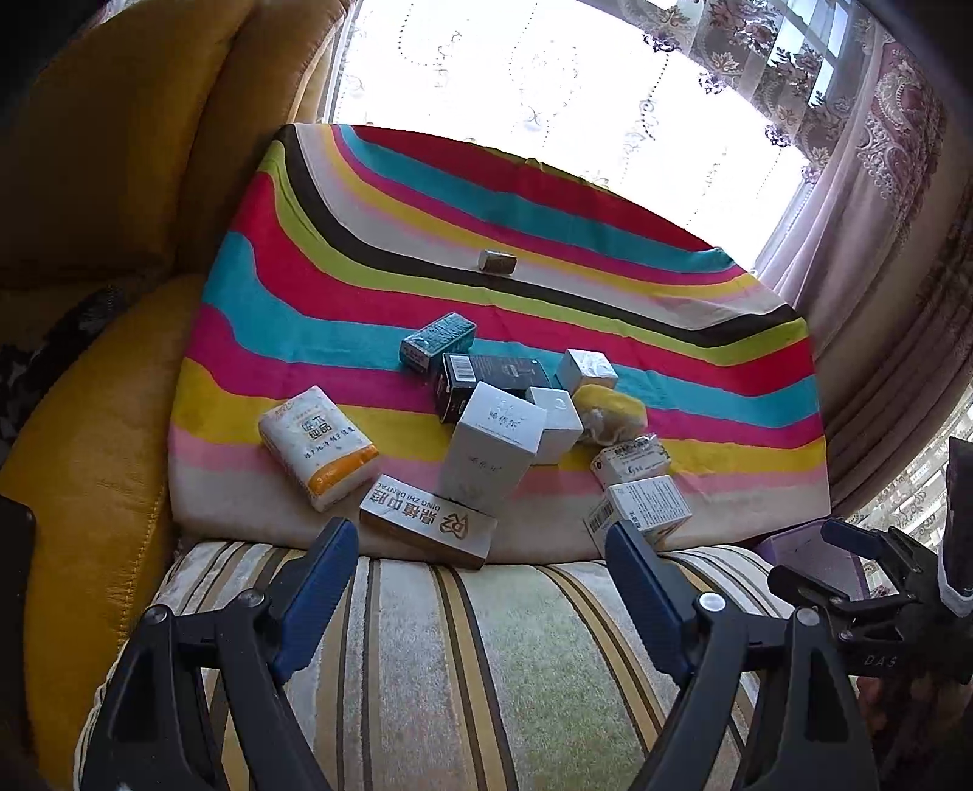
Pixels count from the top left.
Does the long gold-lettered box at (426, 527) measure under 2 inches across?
yes
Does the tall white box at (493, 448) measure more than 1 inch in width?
yes
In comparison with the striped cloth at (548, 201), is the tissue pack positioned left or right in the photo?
left
